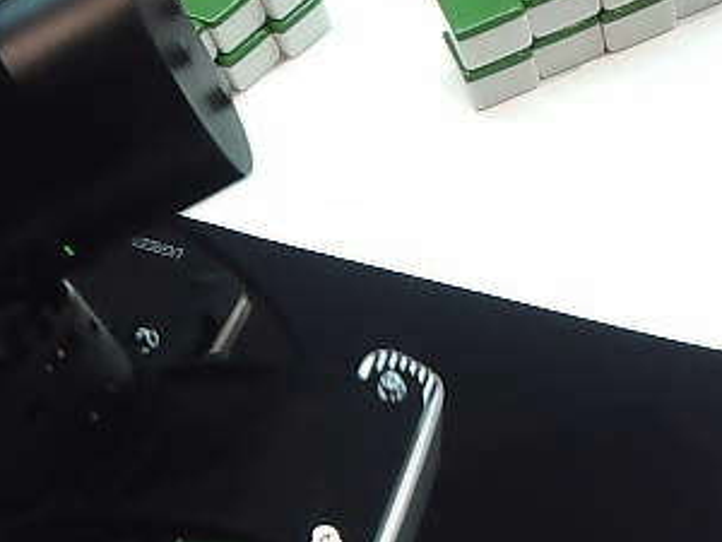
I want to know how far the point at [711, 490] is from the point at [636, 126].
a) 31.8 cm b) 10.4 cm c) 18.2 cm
c) 18.2 cm
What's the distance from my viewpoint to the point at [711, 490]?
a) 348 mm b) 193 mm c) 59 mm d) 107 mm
a) 348 mm
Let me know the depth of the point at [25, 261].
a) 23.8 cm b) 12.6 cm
a) 23.8 cm
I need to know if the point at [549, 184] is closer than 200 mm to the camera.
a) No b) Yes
a) No
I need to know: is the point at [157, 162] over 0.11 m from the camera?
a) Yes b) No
a) Yes
